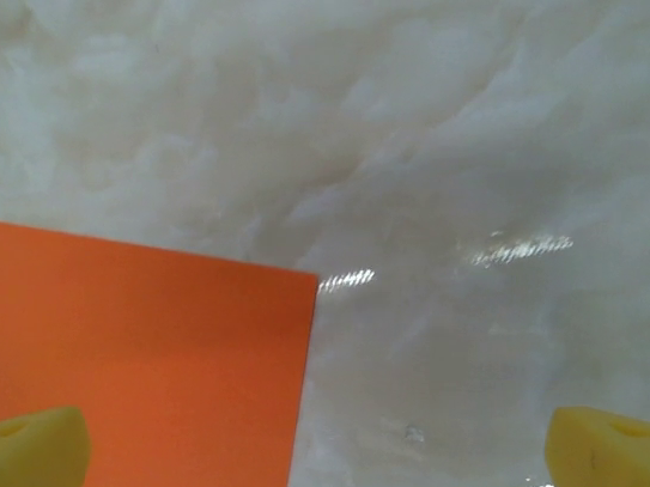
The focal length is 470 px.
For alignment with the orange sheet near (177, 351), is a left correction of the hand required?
Yep.

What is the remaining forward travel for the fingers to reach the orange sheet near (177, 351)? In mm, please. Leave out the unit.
45

